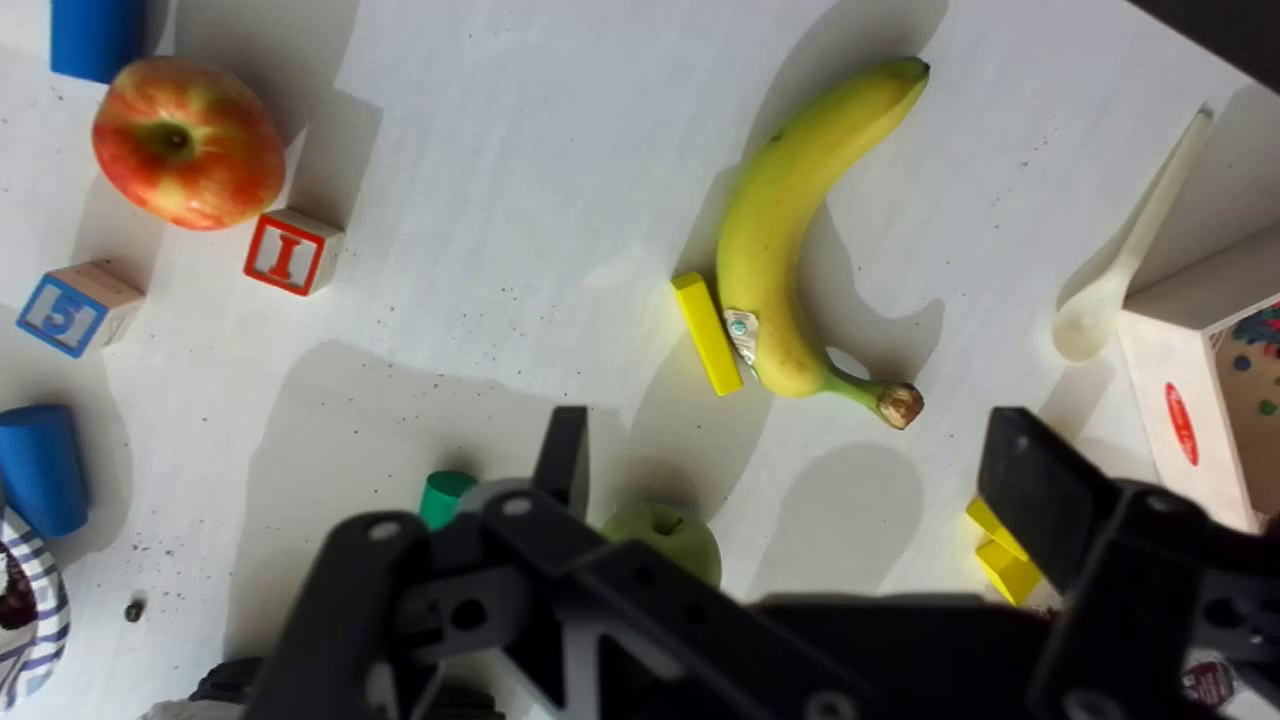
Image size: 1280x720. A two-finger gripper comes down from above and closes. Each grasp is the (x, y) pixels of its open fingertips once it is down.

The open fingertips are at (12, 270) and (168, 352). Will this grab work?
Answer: Yes

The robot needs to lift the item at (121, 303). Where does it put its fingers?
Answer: [[70, 363], [126, 247]]

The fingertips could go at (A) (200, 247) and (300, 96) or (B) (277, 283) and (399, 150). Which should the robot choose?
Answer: A

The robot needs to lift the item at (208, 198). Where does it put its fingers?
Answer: [[184, 242], [307, 108]]

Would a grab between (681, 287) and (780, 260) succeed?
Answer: No

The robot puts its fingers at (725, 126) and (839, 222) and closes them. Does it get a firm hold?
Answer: Yes

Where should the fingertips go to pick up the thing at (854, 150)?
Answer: [[644, 266], [816, 248]]

